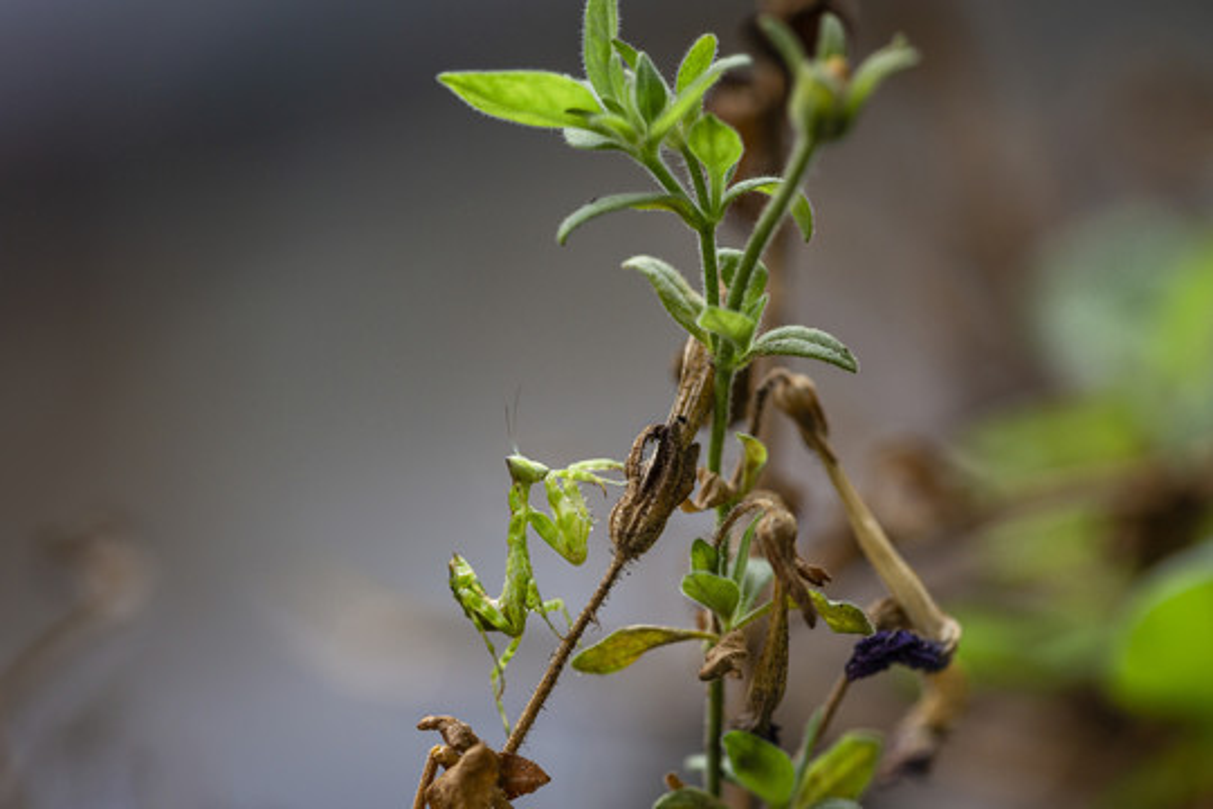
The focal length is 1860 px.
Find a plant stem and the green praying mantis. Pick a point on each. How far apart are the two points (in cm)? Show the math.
Plant stem: pixel (562, 657), depth ≈ 15.9 cm
Green praying mantis: pixel (517, 556), depth ≈ 17.5 cm
Offset across the image ≈ 0.9 cm
Depth offset = 17.5 - 15.9 = 1.6 cm
Straight-line distance = √(offset across the image² + depth offset²) = √(0.9² + 1.6²) = 1.8 cm
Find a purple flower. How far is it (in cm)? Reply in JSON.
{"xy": [895, 652], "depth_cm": 17.4}
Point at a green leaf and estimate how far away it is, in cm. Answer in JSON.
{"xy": [524, 97], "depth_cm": 15.6}
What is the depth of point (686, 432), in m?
0.16
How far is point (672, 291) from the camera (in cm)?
15.8
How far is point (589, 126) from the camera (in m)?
0.15
